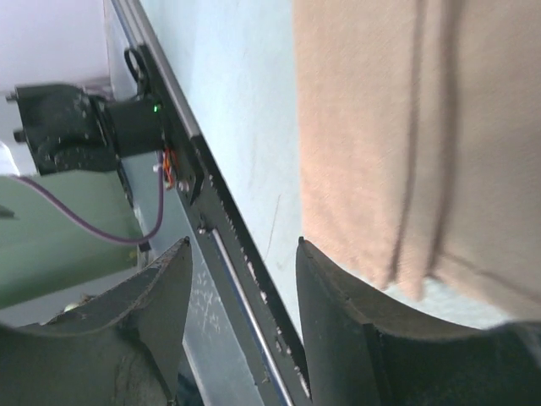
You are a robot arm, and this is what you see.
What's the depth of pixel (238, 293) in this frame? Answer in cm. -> 36.9 cm
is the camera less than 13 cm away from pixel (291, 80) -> nope
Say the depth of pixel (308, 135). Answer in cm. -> 19.1 cm
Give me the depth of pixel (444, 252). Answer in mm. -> 147 mm
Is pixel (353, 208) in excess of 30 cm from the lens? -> nope
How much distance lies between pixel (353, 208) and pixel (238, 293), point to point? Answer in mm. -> 221 mm
